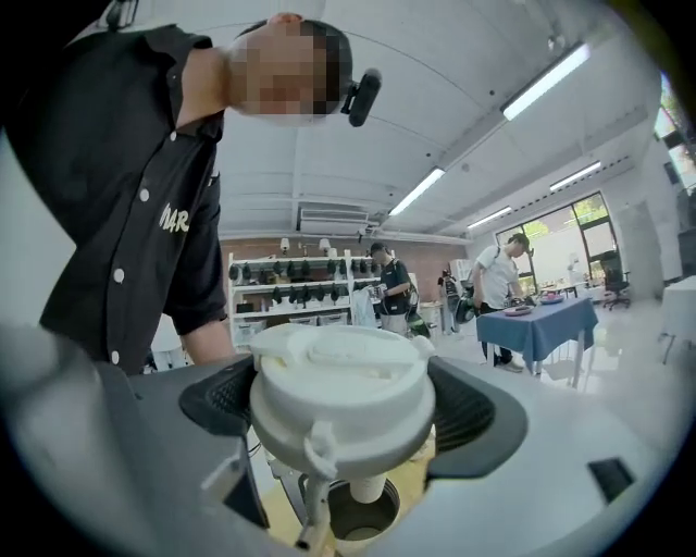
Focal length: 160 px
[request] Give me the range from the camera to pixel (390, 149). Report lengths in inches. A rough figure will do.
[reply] about 72 inches
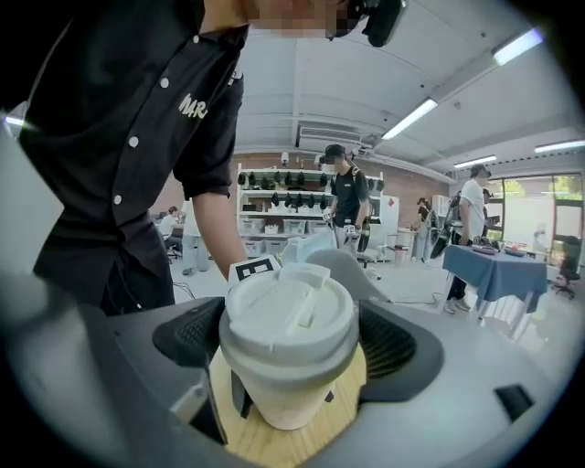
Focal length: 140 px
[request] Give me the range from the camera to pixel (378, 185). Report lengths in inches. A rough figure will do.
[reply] about 102 inches
